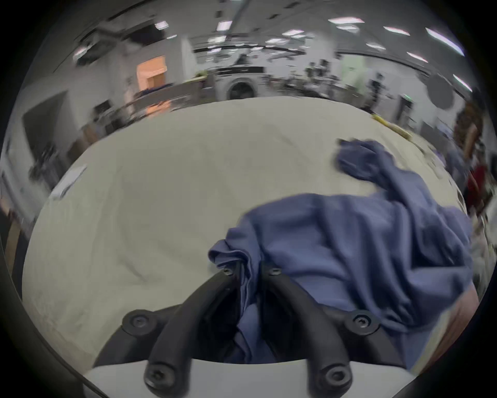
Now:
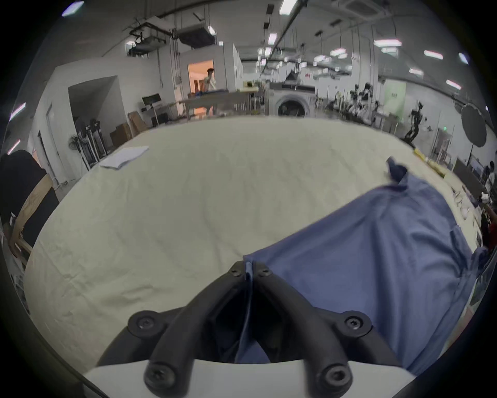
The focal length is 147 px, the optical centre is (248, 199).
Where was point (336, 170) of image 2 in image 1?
[263, 147]
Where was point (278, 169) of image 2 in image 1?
[188, 161]
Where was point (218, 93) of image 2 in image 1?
[163, 88]
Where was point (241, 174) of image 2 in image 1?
[148, 177]
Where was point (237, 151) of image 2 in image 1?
[155, 150]
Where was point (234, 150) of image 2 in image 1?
[153, 150]
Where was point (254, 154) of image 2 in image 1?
[170, 149]
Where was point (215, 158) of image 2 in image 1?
[133, 163]
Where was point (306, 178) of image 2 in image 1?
[218, 165]
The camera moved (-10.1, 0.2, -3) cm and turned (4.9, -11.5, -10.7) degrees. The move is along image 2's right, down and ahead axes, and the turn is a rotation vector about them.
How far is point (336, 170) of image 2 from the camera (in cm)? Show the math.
Match in image 1: (263, 147)
Lens distortion: too large to triangulate
Depth by eye: about 28.4 cm
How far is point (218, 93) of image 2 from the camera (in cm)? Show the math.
Match in image 1: (163, 88)
Lens distortion: too large to triangulate
Depth by eye: about 128.6 cm
